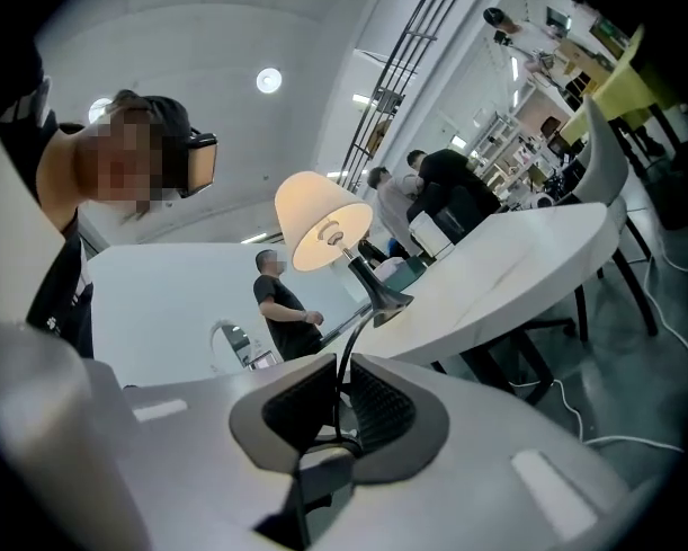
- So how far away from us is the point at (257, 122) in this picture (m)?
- Around 2.86 m.
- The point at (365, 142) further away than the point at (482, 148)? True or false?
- True
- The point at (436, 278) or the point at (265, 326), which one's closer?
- That's the point at (436, 278).
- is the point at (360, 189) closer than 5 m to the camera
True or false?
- True
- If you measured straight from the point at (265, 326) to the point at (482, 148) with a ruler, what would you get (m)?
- 3.98 m or so.
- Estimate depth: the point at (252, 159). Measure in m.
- Looks like 3.61 m.
